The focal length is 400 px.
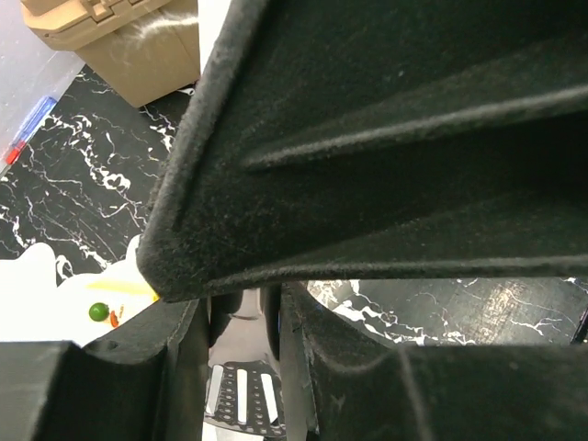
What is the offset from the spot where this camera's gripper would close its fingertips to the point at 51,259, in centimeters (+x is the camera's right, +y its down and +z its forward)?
(-10.6, 0.1, 4.4)

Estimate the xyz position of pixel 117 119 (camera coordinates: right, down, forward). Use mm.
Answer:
(-251, -143, 541)

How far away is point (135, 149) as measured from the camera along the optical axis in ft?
1.710

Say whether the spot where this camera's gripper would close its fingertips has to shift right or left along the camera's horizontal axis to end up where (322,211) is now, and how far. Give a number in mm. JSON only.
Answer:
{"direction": "right", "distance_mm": 23}

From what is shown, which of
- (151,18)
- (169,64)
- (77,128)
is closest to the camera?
(151,18)

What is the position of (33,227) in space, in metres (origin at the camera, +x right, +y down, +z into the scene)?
(-0.358, 0.009, 0.509)

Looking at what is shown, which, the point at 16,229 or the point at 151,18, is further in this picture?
the point at 16,229

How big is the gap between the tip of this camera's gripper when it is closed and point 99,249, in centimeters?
40.7

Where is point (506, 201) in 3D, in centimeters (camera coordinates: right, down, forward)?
(3.2, -0.3, 6.4)

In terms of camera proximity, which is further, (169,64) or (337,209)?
(169,64)

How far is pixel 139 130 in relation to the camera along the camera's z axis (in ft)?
1.738

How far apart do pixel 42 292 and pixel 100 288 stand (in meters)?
0.101

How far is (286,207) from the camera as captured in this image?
0.063 m

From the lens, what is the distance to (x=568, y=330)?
0.388 meters

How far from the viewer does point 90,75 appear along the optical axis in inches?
22.63

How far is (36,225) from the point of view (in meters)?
0.510

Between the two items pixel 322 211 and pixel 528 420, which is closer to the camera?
pixel 528 420

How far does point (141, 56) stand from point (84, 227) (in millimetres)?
229

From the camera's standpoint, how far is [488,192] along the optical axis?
64 millimetres

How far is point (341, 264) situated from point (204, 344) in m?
0.057

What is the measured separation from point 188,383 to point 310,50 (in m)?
0.068

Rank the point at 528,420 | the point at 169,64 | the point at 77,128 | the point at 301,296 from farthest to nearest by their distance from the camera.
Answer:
the point at 77,128 > the point at 169,64 > the point at 301,296 > the point at 528,420

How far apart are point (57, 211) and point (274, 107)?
558 mm

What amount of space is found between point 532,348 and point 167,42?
0.496m

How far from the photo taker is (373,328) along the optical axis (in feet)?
1.350

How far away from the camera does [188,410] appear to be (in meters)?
0.082

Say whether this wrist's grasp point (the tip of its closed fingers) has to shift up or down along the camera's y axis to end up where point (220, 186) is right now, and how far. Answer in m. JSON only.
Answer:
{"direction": "up", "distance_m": 0.024}
